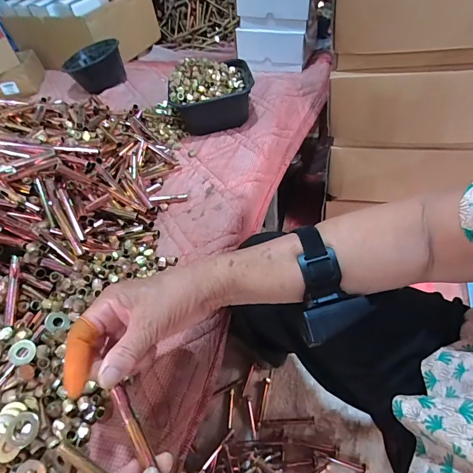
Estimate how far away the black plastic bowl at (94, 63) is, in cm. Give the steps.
Edges: (62, 69), (118, 43)
True size ≈ 16.6 cm
Size in the image = √((118 - 62)² + (69 - 43)²) = 62 px
Focal length ≈ 340 px
Depth = focal length · true size / size in the image = 340 · 16.6 / 62 = 91.0 cm
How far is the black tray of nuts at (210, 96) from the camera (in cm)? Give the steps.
Edges: (168, 83), (254, 83)
True size ≈ 17.5 cm
Size in the image = 254 - 168 = 86 px
Depth = focal length · true size / size in the image = 340 · 17.5 / 86 = 69.2 cm
